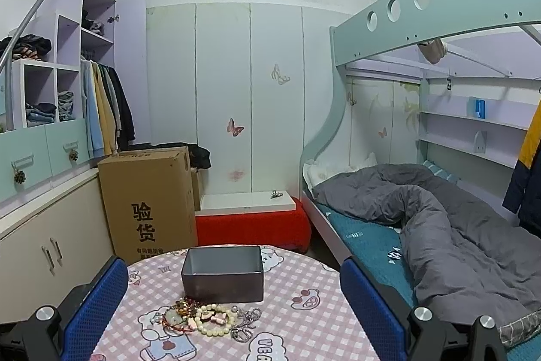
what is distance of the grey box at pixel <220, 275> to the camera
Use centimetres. 43.5
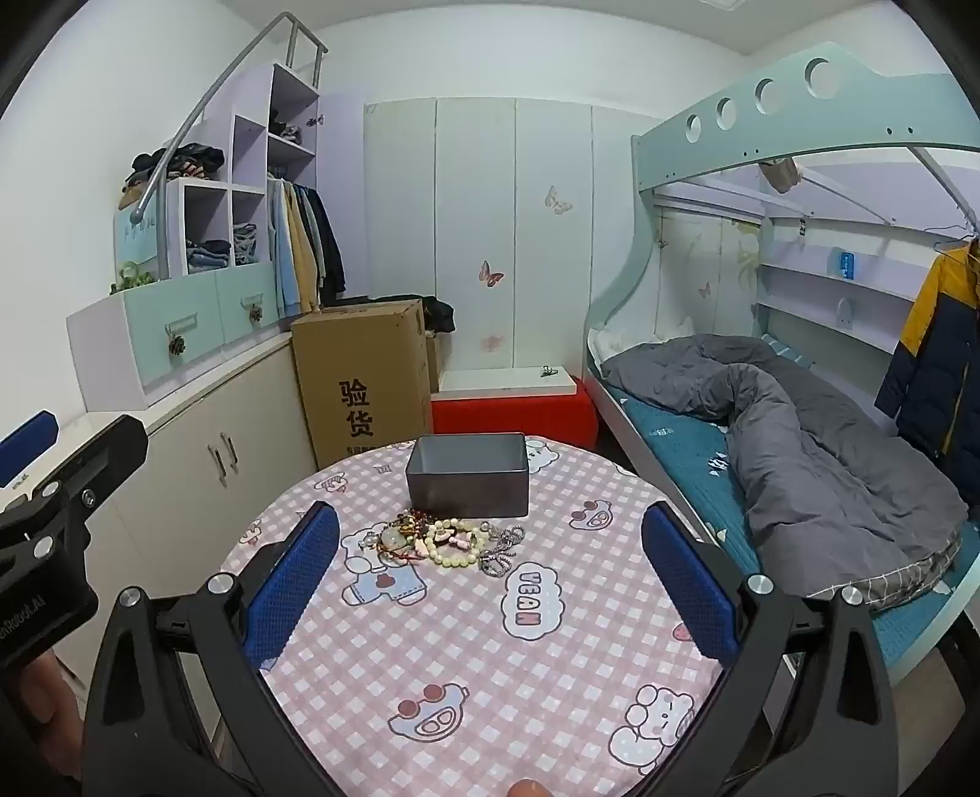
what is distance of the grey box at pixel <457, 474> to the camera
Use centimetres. 42.5
